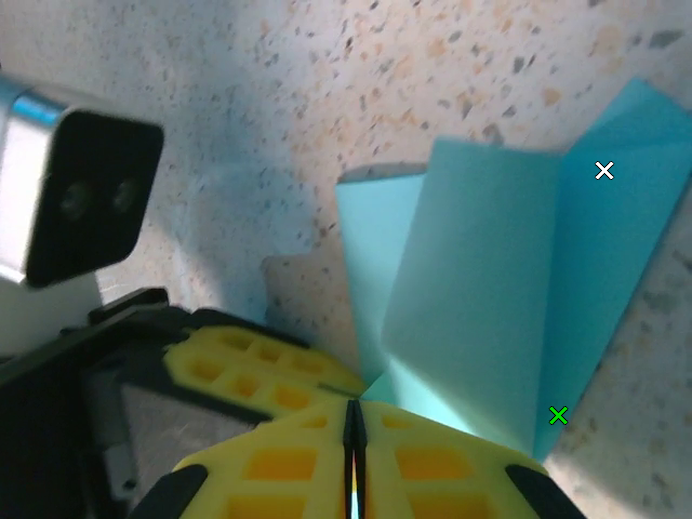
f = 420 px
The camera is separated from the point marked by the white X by 2.7 inches.
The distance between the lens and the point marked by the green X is 3.3 inches.
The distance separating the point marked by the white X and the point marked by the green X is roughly 1.9 inches.
